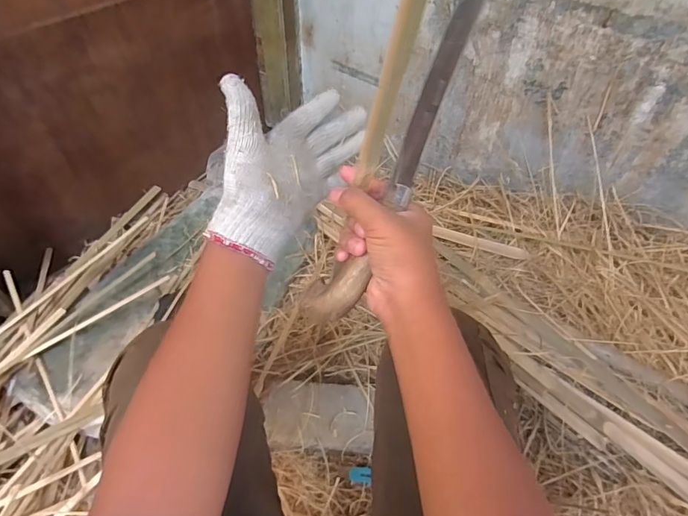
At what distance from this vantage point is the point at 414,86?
95.0 centimetres

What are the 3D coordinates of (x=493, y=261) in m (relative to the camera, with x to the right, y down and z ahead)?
(0.311, 0.006, 0.869)

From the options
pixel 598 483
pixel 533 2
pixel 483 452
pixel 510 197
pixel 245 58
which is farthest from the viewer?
pixel 245 58

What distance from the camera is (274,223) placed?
0.36m

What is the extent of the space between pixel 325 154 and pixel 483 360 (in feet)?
0.82

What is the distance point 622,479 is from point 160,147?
1144 millimetres

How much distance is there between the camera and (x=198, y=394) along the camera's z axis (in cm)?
30.5

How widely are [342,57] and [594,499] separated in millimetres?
1025

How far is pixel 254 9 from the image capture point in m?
1.04

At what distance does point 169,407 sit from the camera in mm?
297

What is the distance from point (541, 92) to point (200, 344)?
30.58 inches

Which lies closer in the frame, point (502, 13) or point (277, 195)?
point (277, 195)

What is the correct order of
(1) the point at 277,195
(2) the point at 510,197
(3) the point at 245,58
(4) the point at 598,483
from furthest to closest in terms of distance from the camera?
(3) the point at 245,58 > (2) the point at 510,197 > (4) the point at 598,483 > (1) the point at 277,195

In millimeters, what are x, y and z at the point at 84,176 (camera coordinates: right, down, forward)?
(-567, -181, 939)

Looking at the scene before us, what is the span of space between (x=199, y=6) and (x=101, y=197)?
490 millimetres

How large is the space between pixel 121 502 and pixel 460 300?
648 millimetres

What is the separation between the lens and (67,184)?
922mm

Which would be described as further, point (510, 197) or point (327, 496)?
point (510, 197)

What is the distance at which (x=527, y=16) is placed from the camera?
723mm

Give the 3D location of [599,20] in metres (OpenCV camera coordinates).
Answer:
(0.417, -0.388, 0.660)

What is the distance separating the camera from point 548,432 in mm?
690

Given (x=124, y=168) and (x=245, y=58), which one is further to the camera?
(x=245, y=58)

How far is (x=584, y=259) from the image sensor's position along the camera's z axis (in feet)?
2.63
